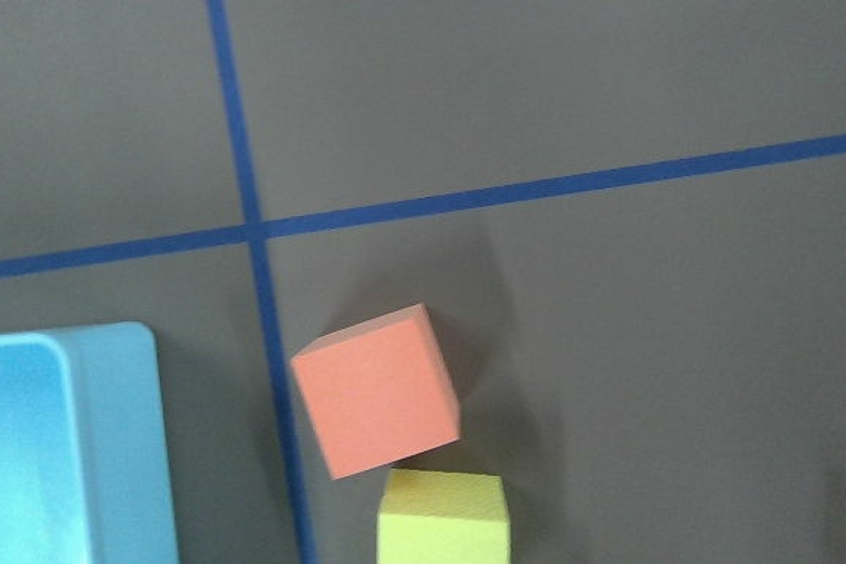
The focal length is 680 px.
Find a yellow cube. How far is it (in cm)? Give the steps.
Pixel: (436, 519)
Edges: (379, 516), (507, 516)
Size in pixels = 507 - 379 = 128 px
True size ~ 6.0 cm
Depth = focal length * true size / size in pixels = 680 * 6.0 / 128 = 31.9 cm
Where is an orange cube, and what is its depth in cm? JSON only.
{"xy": [382, 403], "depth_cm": 31.5}
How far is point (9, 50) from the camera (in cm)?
38.6
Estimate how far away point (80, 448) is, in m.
0.284
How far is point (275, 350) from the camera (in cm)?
37.5
